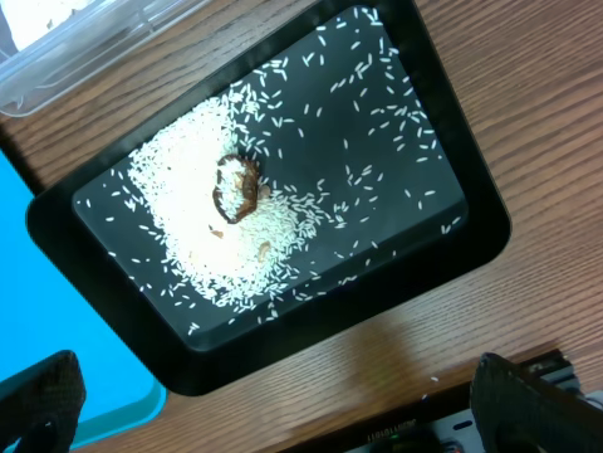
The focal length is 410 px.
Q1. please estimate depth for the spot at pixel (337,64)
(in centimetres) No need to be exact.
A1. 26 centimetres, roughly.

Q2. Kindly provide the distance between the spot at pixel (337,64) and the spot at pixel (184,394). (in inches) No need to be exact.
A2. About 10 inches apart.

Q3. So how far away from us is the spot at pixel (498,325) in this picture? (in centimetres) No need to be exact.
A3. Approximately 34 centimetres.

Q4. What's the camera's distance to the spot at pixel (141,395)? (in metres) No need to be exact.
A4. Looks like 0.36 metres.

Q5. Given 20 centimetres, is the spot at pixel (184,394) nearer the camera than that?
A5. No.

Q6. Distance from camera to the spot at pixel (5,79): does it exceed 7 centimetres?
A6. Yes.

